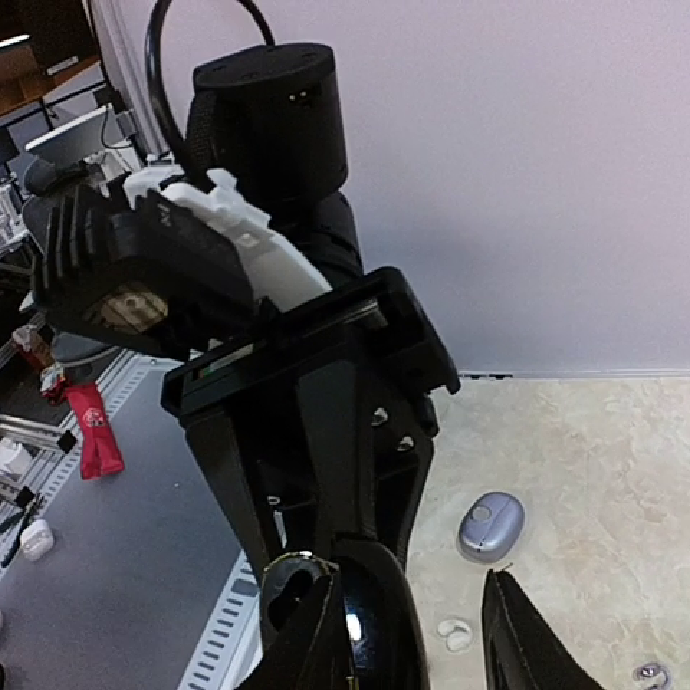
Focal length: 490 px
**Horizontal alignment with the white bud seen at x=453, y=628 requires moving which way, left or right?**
right

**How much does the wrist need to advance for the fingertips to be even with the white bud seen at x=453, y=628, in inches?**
6

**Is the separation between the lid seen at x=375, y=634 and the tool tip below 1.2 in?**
Yes.

